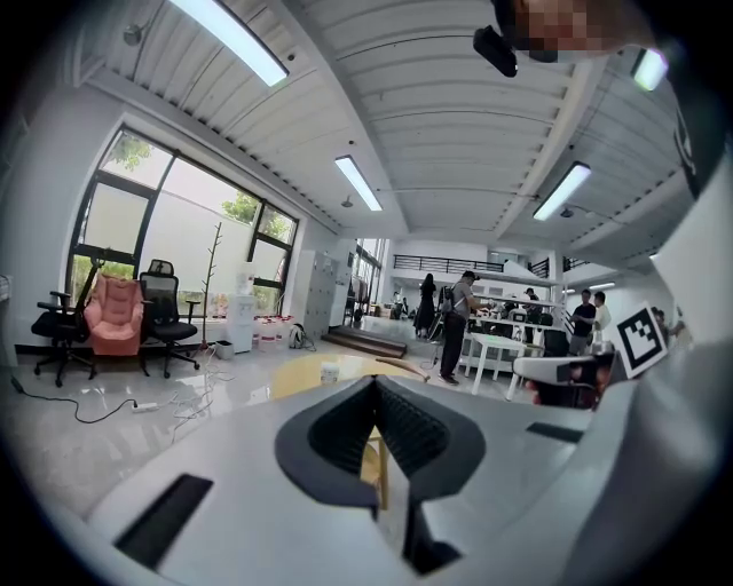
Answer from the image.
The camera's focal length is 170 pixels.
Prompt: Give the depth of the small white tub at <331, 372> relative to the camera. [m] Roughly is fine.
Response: approximately 0.6 metres

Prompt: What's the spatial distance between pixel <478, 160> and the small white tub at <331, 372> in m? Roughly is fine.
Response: approximately 2.6 metres

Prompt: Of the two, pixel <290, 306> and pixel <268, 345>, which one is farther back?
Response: pixel <290, 306>

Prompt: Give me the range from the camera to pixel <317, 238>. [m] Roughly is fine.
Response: approximately 3.9 metres

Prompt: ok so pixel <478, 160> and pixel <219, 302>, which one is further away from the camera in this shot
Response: pixel <219, 302>

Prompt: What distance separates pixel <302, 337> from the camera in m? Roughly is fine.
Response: approximately 2.9 metres

